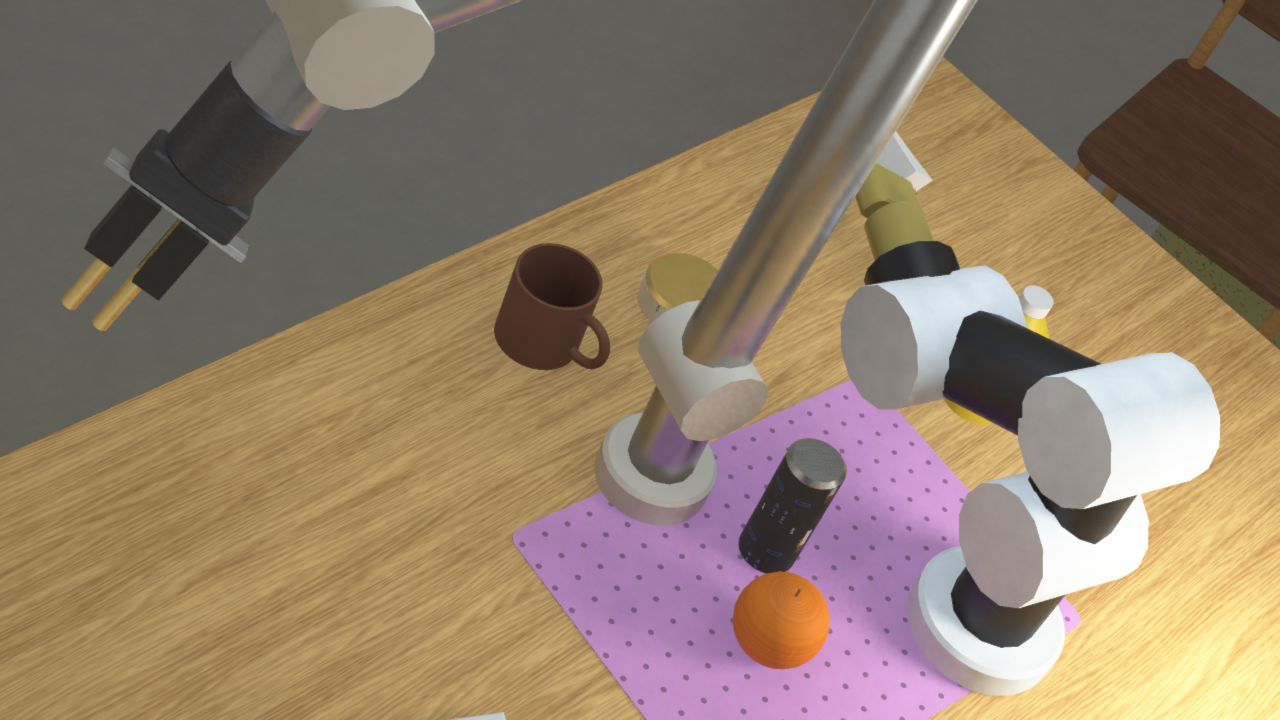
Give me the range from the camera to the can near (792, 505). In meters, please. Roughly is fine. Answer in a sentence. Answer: The distance between the camera and the can near (792, 505) comes out to 1.6 m.
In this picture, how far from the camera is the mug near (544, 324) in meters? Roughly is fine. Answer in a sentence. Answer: From the viewpoint of this photo, the mug near (544, 324) is 1.7 m away.
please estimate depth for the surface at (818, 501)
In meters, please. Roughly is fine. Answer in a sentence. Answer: The camera is separated from the surface at (818, 501) by 1.6 m.
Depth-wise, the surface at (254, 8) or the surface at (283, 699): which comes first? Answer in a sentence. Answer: Of the surface at (254, 8) and the surface at (283, 699), the lower depth value goes to the surface at (283, 699).
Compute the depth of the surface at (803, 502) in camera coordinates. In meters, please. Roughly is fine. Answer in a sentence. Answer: In this image, the depth of the surface at (803, 502) is roughly 1.6 m.
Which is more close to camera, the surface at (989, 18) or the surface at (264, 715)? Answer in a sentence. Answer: From the camera's viewpoint, the closer of the surface at (989, 18) and the surface at (264, 715) is the surface at (264, 715).
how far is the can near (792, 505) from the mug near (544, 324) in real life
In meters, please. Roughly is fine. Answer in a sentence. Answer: Between the mug near (544, 324) and the can near (792, 505), the distance is 0.3 m.
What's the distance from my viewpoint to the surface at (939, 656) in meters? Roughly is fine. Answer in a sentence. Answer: The scene depth at the surface at (939, 656) is 1.6 m.
